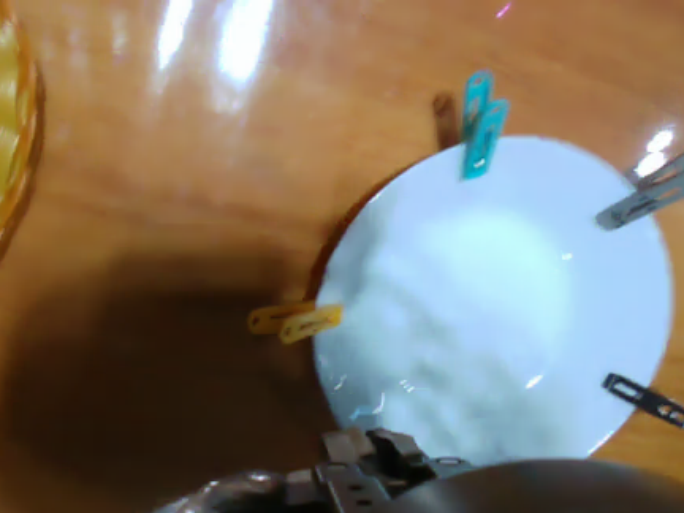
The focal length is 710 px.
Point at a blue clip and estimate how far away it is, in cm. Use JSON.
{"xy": [483, 117], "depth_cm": 38.0}
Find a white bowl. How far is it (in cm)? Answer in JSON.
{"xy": [505, 300], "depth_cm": 44.1}
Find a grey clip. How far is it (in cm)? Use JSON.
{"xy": [681, 179], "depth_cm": 44.4}
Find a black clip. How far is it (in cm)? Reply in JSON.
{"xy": [646, 398], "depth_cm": 43.3}
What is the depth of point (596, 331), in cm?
43.1
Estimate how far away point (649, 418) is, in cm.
48.6
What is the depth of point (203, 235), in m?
0.407
